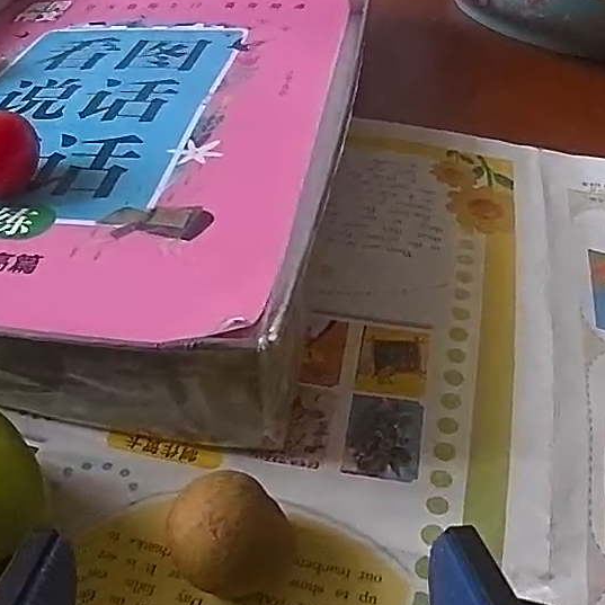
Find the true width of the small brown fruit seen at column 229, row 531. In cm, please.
2.5 cm
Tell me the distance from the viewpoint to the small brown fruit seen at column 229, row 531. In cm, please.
13.6 cm
